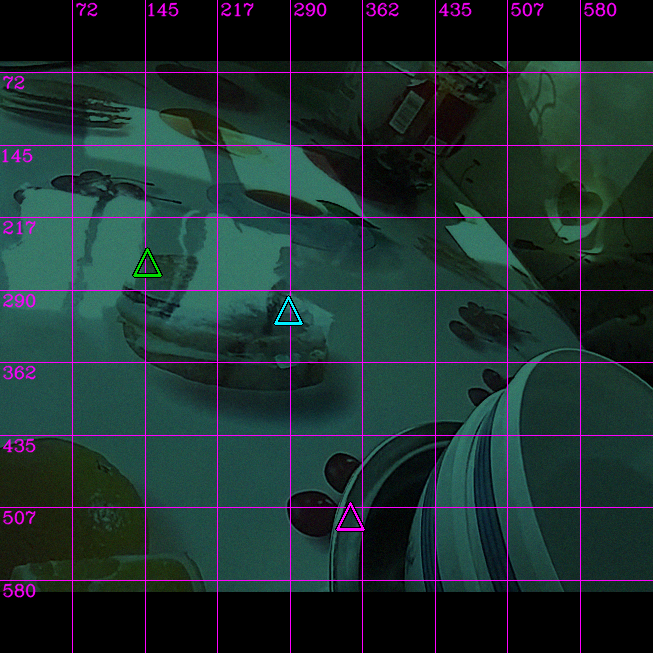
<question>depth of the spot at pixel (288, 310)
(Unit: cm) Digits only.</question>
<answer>27</answer>
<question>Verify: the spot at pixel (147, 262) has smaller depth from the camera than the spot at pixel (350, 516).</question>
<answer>no</answer>
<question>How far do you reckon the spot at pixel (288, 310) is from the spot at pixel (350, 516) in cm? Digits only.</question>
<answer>15</answer>
